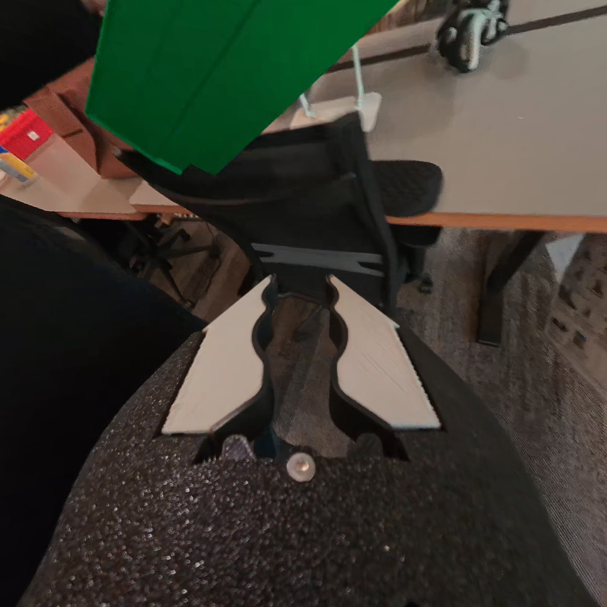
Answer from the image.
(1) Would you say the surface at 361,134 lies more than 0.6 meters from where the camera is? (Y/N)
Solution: N
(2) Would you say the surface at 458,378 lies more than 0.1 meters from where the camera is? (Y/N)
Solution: N
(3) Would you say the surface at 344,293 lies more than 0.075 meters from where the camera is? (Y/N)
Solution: Y
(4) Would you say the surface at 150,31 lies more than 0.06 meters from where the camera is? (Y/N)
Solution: Y
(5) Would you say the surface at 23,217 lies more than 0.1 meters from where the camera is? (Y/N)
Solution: Y
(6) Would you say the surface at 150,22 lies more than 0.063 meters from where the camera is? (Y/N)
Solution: Y
